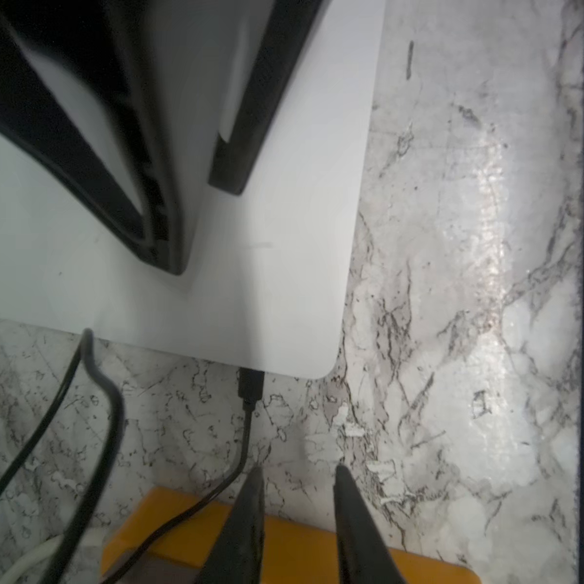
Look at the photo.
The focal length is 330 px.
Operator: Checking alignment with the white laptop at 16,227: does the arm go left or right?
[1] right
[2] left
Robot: [2] left
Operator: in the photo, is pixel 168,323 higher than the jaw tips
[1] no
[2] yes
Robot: [2] yes
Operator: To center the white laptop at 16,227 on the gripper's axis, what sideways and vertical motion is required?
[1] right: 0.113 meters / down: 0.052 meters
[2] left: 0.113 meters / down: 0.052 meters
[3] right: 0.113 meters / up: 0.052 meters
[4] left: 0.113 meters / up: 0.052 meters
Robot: [4] left: 0.113 meters / up: 0.052 meters
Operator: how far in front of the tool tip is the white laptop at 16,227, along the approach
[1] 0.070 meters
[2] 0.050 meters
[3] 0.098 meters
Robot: [1] 0.070 meters
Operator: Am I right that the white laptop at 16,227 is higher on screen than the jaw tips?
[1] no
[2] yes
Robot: [2] yes
